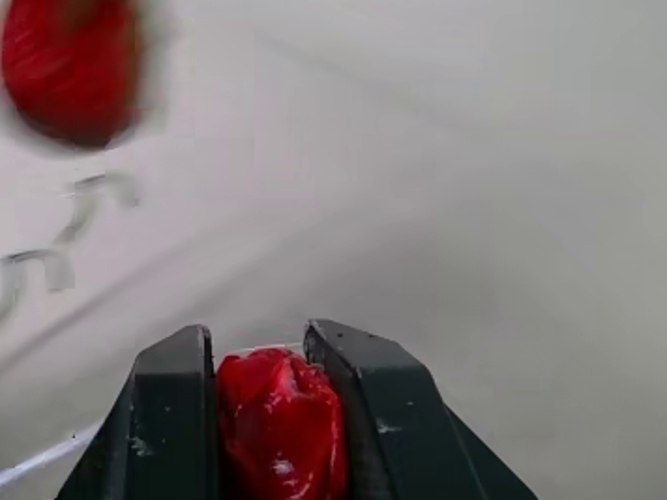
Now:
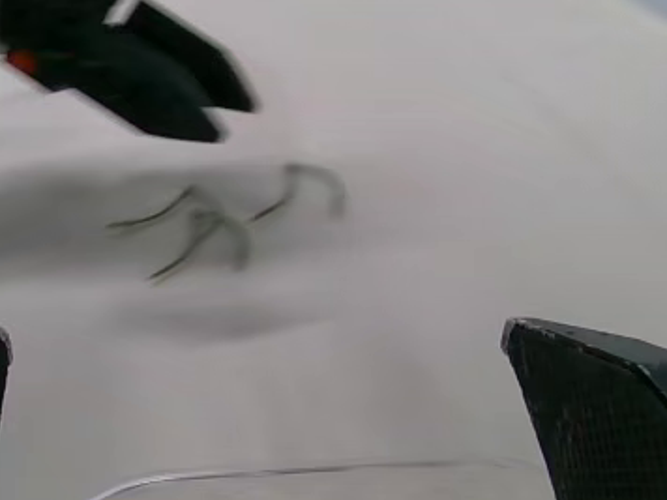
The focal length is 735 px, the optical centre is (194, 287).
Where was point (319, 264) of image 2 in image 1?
[131, 249]
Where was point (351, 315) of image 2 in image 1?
[169, 280]
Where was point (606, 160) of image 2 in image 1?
[346, 62]
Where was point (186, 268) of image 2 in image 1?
[18, 300]
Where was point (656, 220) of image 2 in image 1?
[398, 96]
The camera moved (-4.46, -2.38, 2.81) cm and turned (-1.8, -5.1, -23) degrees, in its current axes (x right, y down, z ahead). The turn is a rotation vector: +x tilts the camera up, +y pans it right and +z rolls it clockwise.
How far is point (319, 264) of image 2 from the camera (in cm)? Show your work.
In image 1: (131, 249)
Lens distortion: small
Without the rotation = (131, 249) rotated by (1.8, 5.1, 23) degrees = (219, 218)
Parallax in x = 219 - 319 = -100 px
Pixels from centre = 219 - 194 = 25 px
Depth = (focal length * move right - pixels from centre * move ahead) / parallax = (735 * (-4.46) - 25 * 2.81) / (-100) = (-3278.1 - 70.25) / (-100) = -3348.35 / (-100) = 33.5 cm
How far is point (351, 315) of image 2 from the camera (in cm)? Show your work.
In image 1: (169, 280)
Lens distortion: small
Without the rotation = (169, 280) rotated by (1.8, 5.1, 23) degrees = (242, 261)
Parallax in x = 242 - 351 = -109 px
Pixels from centre = 242 - 194 = 48 px
Depth = (focal length * move right - pixels from centre * move ahead) / parallax = (735 * (-4.46) - 48 * 2.81) / (-109) = (-3278.1 - 134.88) / (-109) = -3412.98 / (-109) = 31.3 cm
